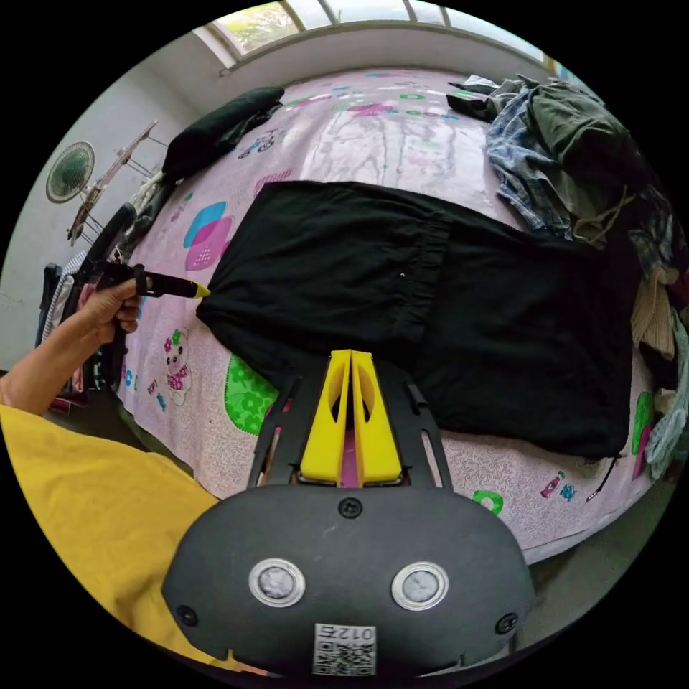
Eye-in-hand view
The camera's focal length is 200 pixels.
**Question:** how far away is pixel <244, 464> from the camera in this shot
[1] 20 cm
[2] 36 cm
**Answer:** 1

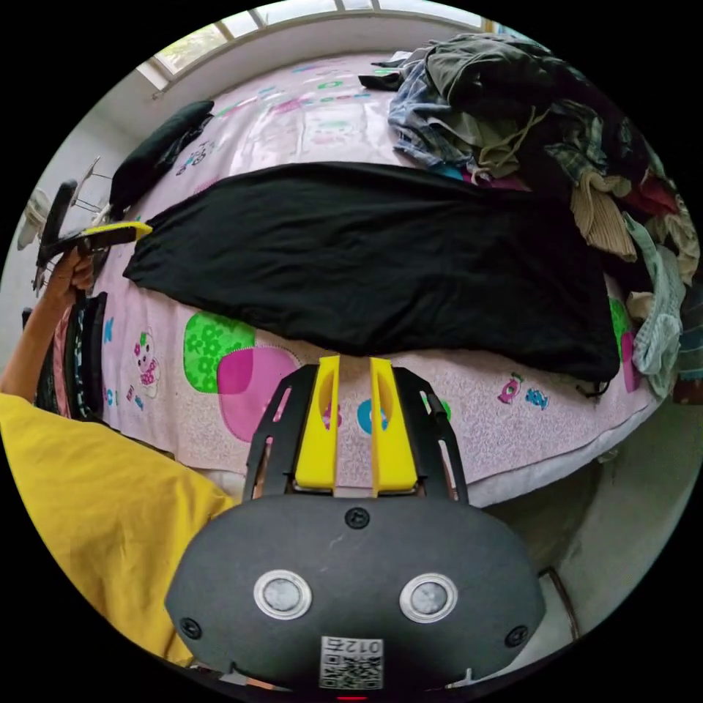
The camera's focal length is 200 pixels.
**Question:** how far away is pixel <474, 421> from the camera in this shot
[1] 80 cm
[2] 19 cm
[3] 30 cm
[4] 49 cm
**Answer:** 2

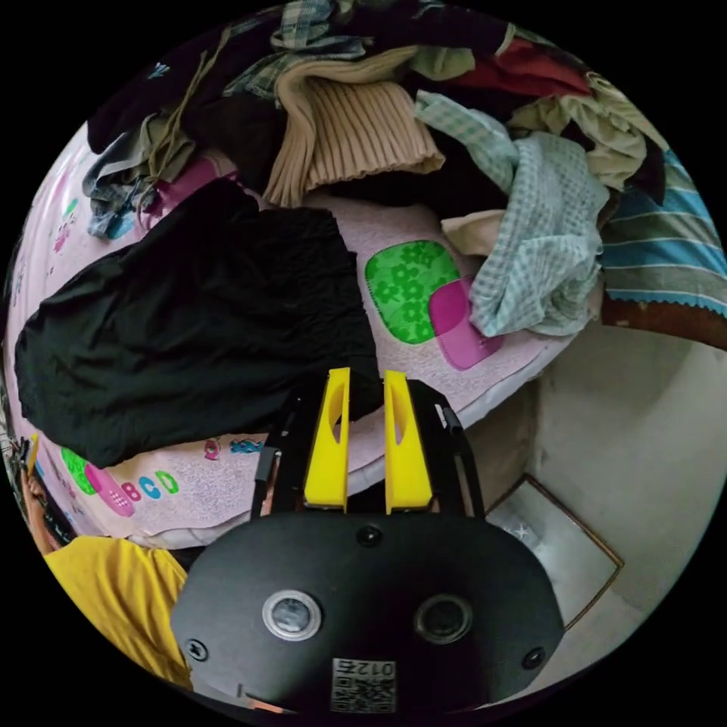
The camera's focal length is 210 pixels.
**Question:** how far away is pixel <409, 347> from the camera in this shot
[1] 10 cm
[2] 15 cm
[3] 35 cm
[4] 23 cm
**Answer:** 4

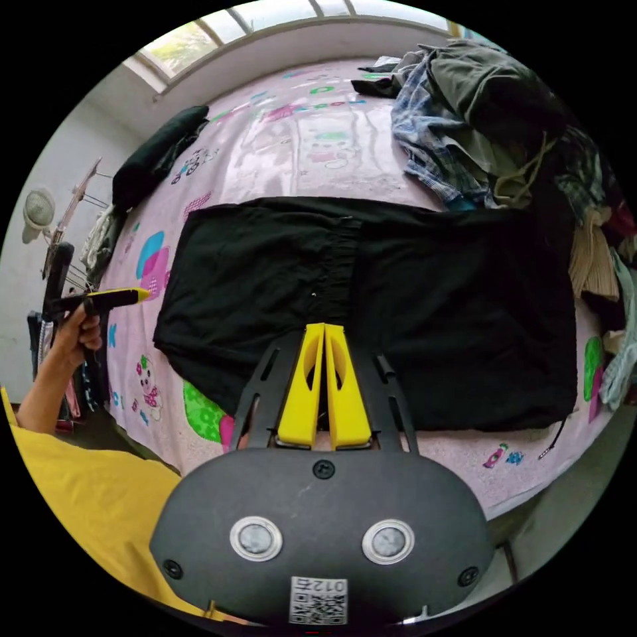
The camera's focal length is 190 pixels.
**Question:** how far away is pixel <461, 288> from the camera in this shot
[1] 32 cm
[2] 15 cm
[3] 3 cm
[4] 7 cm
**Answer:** 2

